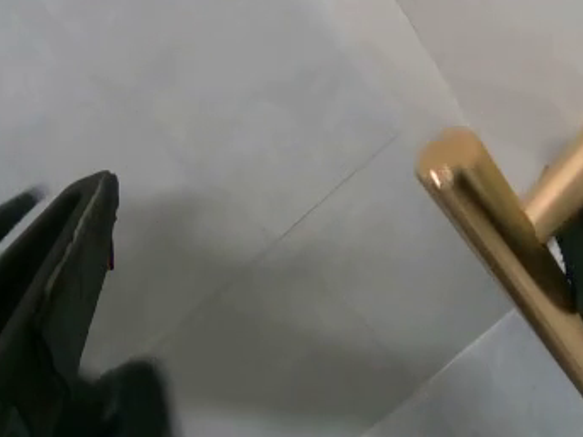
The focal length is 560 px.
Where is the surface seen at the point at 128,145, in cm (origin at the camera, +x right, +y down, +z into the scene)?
(-17.1, -7.7, 57.6)

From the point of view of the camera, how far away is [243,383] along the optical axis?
76.0 centimetres

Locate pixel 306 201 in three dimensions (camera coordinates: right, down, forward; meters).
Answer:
(0.017, -0.021, 0.655)

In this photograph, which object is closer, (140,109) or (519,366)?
(140,109)

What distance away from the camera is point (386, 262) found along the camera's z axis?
731 millimetres

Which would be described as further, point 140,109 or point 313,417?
point 313,417

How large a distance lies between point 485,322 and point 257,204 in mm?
404

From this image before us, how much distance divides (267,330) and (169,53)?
0.373m

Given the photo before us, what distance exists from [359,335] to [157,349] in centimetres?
27.2

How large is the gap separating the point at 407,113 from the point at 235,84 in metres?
0.199

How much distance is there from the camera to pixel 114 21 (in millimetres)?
515

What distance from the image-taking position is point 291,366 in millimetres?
768

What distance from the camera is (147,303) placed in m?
0.668

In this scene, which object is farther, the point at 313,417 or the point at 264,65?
the point at 313,417

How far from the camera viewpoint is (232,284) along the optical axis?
685mm

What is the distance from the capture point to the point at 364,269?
729 mm

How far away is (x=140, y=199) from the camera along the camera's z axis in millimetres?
606

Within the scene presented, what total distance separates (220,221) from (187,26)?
22.0cm

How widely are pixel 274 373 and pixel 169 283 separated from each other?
20.9 cm

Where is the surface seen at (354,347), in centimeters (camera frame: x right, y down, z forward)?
(8.6, 17.8, 78.2)

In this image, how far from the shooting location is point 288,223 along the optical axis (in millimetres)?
665
